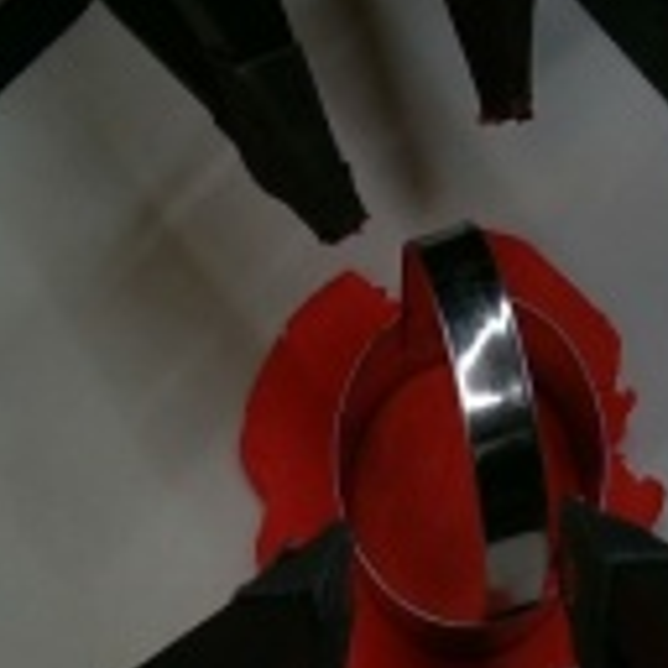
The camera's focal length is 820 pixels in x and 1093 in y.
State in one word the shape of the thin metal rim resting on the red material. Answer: Circular
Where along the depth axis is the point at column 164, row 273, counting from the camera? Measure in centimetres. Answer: 21.1
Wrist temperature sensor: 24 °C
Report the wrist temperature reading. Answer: 24 °C
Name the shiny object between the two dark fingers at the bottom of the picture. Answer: A metal cutter with a handle
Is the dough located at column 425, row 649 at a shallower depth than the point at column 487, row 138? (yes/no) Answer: yes
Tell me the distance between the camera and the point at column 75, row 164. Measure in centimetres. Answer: 22.6
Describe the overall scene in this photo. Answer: A shiny metal cutter with an arched handle is pressed into a flattened piece of red, dough-like material on a pale surface. Black gripper fingers reach in from the bottom corners, and other dark, tapered parts extend in from the top. The picture is dim and somewhat blurry.
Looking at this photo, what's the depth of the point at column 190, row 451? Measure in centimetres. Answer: 19.4
